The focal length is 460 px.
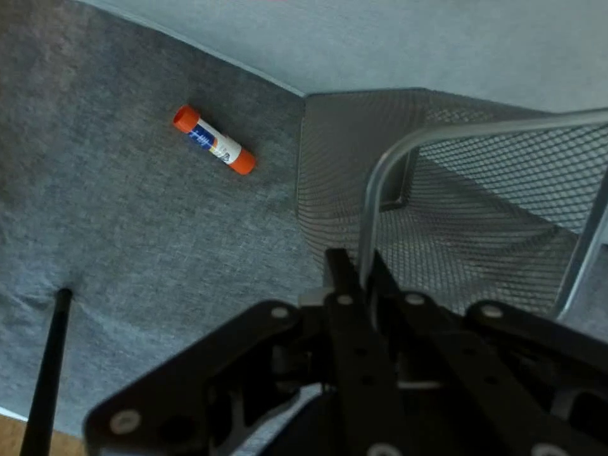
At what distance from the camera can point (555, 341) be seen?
0.112 m

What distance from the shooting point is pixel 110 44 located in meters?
0.485

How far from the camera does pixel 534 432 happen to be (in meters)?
0.076

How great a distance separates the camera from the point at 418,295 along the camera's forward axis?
0.132 metres

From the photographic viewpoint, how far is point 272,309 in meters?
0.119

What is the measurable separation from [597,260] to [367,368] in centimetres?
68.7

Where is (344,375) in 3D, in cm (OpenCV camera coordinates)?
(0.8, 2.9, 9.0)

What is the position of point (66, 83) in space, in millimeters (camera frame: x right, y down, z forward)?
(-265, -162, 502)

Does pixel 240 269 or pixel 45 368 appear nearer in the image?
pixel 45 368

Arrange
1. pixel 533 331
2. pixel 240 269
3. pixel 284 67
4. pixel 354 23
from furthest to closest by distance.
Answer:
pixel 240 269 > pixel 284 67 > pixel 354 23 > pixel 533 331

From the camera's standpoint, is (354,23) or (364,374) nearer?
(364,374)

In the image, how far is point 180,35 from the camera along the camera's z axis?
40.8 cm

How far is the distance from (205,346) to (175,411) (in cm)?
2.0

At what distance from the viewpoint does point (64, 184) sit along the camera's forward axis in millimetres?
539

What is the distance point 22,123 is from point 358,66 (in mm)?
404

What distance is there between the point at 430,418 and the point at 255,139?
0.494m

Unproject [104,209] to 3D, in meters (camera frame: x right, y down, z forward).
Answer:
(-0.246, -0.023, 0.555)

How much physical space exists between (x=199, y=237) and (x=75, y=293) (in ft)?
0.640

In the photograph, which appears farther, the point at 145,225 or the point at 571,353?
the point at 145,225

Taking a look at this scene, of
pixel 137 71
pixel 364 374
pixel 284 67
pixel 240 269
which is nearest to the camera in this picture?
pixel 364 374

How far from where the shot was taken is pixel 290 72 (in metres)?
0.404

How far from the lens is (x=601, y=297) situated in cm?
68.3
